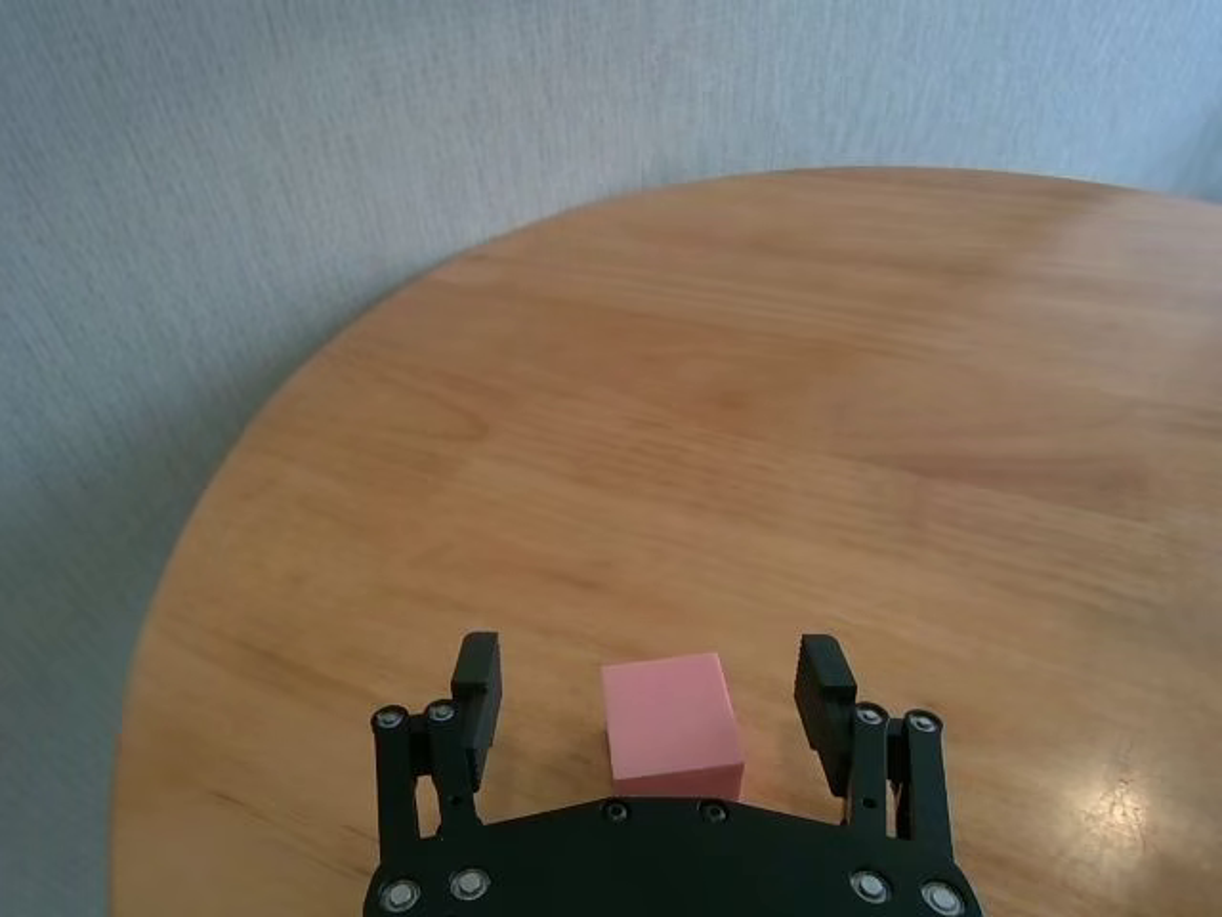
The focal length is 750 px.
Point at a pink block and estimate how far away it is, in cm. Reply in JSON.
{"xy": [673, 730], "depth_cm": 17.5}
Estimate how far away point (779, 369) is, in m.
0.332
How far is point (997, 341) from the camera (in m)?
0.338
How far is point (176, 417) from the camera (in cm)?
38.4
